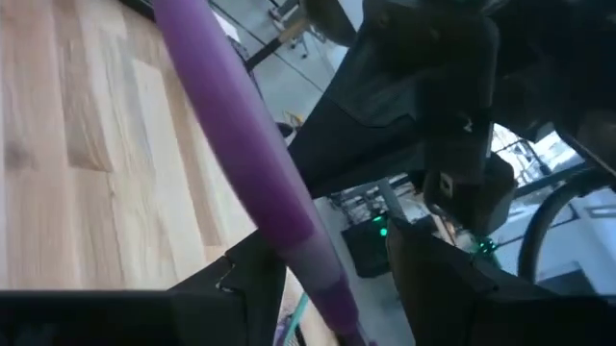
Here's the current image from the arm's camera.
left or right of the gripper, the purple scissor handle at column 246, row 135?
It's left for the purple scissor handle at column 246, row 135.
